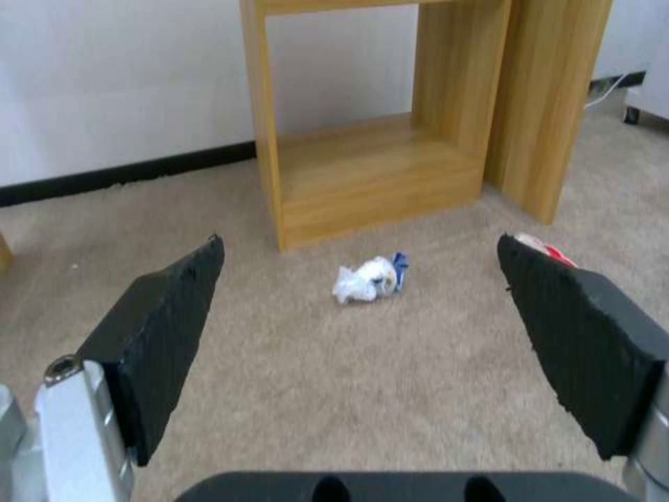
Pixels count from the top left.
[request] What's the distance from my viewpoint to point <283, 61>?
[reply] ~1.105 meters
[request] How much distance separates the camera from the crumpled white-and-blue paper seen at <369, 277>?
[reply] ~0.669 meters
[request] I'd like to know the distance between point <427, 409> and the crumpled white-and-blue paper seen at <369, 277>.
[reply] ~0.220 meters
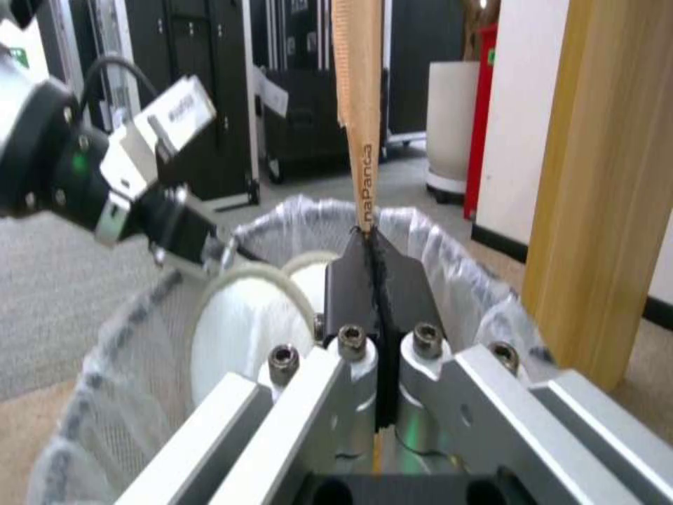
[request] What's the distance from my viewpoint to the stick seen at <359, 105>?
[reply] ~0.117 meters
[request] How much distance separates the camera from the bin seen at <449, 294>?
[reply] ~0.232 meters
[request] I'd like to know the distance between point <227, 94> and the bin seen at <449, 294>.
[reply] ~1.500 meters
